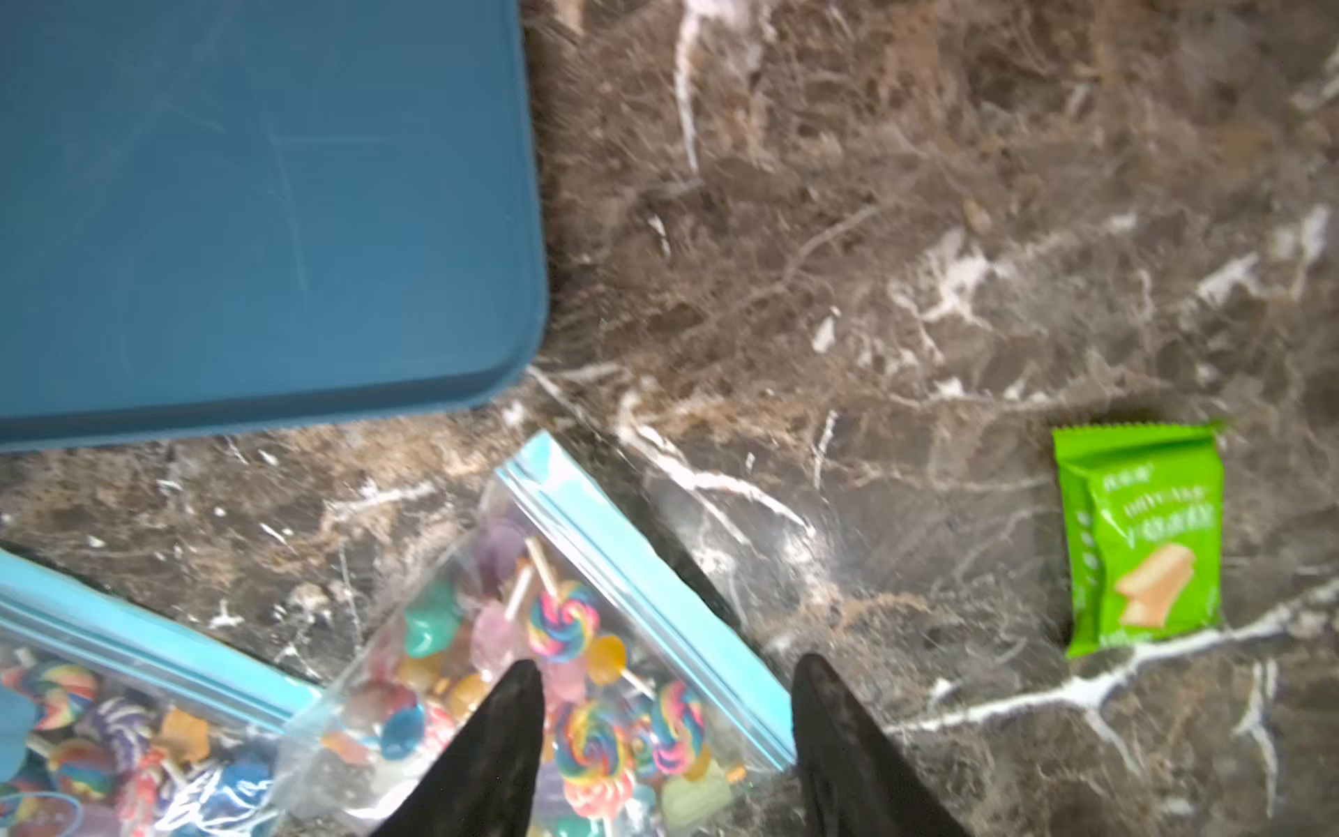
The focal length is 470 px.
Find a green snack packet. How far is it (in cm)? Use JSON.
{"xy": [1142, 536], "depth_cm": 15.5}
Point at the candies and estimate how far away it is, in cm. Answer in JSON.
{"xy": [562, 624], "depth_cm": 16.9}
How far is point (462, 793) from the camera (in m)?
0.063
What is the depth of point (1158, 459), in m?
0.152
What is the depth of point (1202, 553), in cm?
15.7
